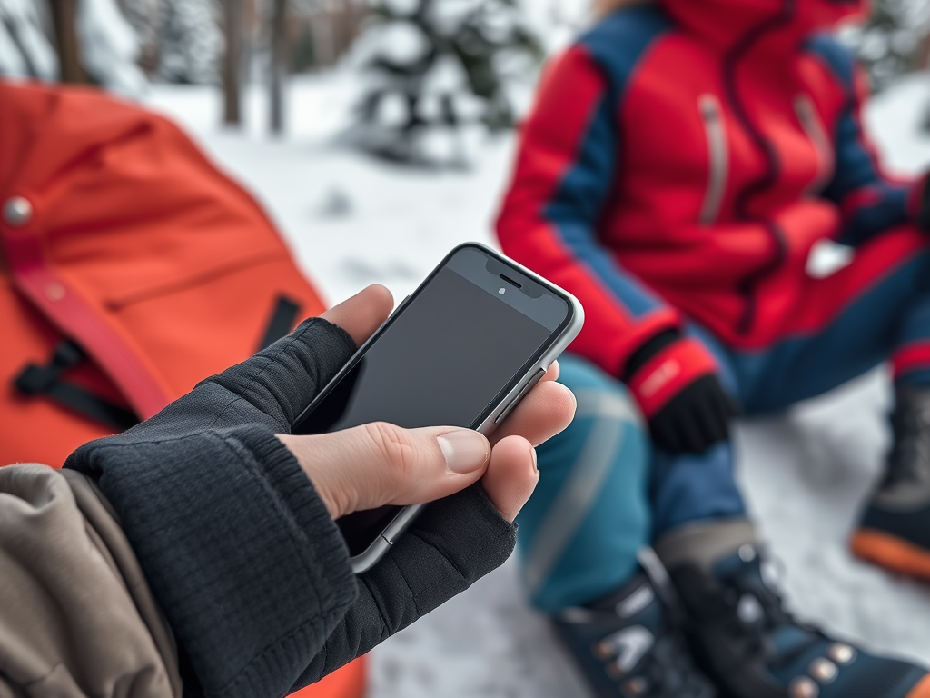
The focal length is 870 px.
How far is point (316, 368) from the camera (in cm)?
36.5
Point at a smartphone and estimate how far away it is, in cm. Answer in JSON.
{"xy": [444, 365], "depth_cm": 37.3}
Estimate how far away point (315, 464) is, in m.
0.313
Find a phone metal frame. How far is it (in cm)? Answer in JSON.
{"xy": [498, 407], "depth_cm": 35.4}
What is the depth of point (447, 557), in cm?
35.1
